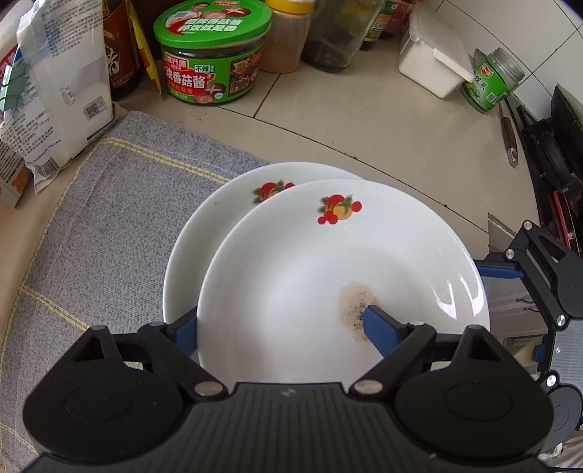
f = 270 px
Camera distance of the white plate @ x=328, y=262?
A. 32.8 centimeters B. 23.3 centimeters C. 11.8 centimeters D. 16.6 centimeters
D
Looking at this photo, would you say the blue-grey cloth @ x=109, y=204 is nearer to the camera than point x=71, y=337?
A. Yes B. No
B
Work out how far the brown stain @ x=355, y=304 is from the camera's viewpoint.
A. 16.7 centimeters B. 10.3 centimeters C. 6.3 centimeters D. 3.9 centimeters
A
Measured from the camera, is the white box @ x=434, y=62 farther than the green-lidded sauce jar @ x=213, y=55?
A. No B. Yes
B
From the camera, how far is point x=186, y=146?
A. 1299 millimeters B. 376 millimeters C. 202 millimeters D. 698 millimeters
C
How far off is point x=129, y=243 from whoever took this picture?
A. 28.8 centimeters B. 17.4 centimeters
B
